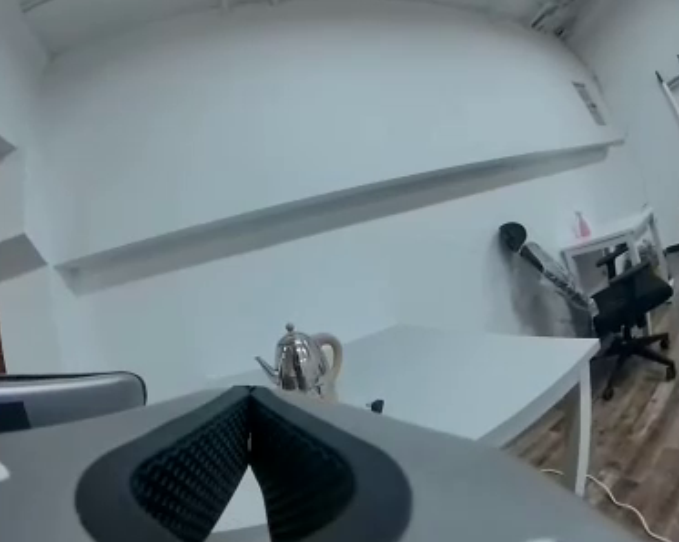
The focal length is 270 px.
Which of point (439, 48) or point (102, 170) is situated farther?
point (439, 48)

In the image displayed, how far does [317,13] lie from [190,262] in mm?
1938

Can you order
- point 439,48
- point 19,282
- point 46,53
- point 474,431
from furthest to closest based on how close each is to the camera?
point 439,48 > point 46,53 > point 19,282 > point 474,431

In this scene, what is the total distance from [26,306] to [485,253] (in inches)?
101.71

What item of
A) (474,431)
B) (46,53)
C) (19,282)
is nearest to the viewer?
(474,431)

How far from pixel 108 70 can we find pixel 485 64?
2.781 meters

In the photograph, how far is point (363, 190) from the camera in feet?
4.813

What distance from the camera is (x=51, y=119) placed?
2.970 feet

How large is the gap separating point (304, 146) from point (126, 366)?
1453 millimetres

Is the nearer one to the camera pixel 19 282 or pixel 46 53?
pixel 19 282

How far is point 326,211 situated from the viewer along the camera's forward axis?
146.1 centimetres

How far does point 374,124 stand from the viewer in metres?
1.463

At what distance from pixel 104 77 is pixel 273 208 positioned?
54.87 inches

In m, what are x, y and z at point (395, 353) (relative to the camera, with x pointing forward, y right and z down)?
(1.012, 0.210, 0.297)

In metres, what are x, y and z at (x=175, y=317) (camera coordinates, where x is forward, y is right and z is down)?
(1.169, -0.781, 0.239)

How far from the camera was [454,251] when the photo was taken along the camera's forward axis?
1668 mm

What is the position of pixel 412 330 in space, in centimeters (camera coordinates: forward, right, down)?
(130.2, 34.0, 27.1)

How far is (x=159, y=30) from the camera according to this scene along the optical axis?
3.868ft

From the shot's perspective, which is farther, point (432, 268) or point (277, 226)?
point (432, 268)

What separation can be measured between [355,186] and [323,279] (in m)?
0.494

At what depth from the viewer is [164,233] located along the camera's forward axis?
1.060 metres

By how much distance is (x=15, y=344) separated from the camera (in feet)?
2.379

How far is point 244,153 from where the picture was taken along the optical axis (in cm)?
122.4
